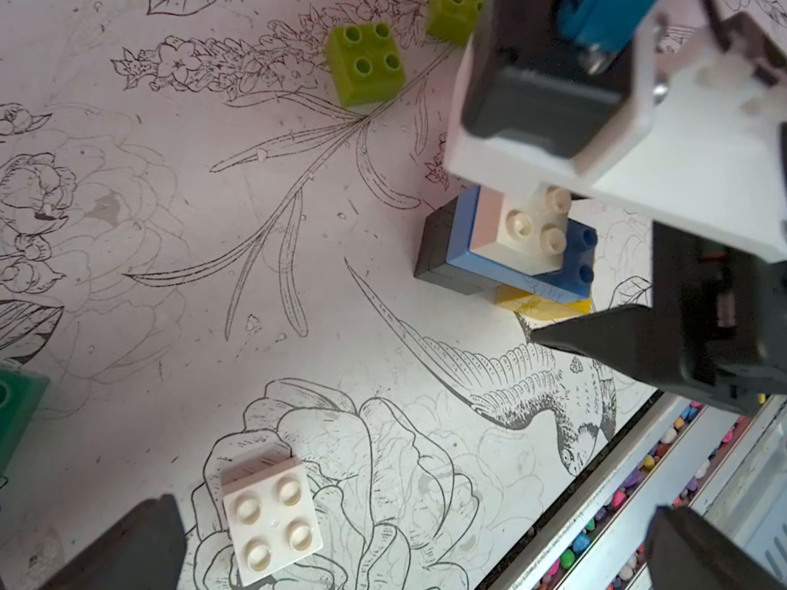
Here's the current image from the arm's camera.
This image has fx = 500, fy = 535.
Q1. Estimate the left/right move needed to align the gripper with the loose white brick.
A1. Left by 5.7 centimeters.

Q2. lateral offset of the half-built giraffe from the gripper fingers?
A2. Right by 4.3 centimeters.

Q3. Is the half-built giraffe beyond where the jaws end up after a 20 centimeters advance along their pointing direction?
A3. Nope.

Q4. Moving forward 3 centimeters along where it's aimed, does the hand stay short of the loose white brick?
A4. Yep.

